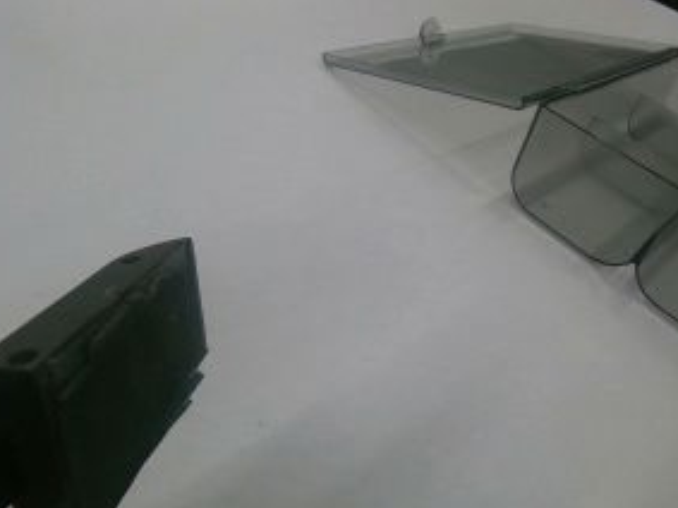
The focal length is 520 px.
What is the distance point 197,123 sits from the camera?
218 millimetres

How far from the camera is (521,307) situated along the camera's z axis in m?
0.17

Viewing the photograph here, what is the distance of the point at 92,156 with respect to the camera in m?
0.19

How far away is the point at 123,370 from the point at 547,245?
16.9 centimetres

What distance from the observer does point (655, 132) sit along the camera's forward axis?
0.28 m

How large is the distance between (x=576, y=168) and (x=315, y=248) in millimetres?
101

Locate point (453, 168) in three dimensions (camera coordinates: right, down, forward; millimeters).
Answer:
(51, -38, 225)

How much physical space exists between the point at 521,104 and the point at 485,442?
0.13m

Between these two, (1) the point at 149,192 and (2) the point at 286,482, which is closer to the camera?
(2) the point at 286,482

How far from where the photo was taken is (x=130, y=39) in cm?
25.9

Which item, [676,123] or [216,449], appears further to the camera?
[676,123]

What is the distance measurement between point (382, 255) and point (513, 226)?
61 mm

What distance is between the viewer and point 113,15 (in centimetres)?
27.6

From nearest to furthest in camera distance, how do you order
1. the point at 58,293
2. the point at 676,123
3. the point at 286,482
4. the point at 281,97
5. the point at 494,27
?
1. the point at 286,482
2. the point at 58,293
3. the point at 281,97
4. the point at 676,123
5. the point at 494,27

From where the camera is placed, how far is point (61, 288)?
0.489 feet

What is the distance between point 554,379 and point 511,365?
0.01 m

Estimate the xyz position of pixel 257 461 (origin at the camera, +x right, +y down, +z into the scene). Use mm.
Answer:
(-18, 47, 122)

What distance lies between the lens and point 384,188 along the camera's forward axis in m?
0.21

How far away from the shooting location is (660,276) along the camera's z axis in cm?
17.4

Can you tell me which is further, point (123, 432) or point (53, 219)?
point (53, 219)

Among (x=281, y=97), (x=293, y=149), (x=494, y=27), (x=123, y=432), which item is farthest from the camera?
(x=494, y=27)

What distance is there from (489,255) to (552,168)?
1.68 inches

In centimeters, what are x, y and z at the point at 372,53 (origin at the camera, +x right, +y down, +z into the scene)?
(1.9, -11.1, 28.7)
